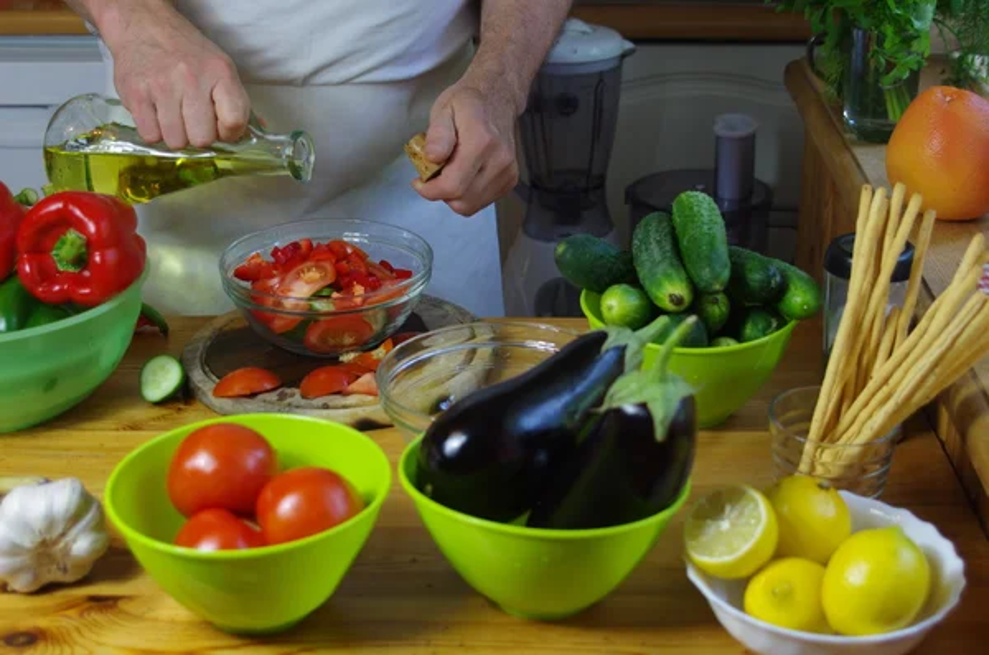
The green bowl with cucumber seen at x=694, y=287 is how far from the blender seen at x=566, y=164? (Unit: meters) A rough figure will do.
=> 1.09m
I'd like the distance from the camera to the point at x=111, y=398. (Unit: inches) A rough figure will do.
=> 56in
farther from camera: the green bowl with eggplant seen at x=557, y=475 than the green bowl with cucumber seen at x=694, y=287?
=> No
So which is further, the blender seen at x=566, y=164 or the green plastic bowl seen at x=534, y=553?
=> The blender
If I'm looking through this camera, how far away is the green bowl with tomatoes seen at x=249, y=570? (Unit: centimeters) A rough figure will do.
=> 108cm
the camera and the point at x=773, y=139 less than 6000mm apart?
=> Yes
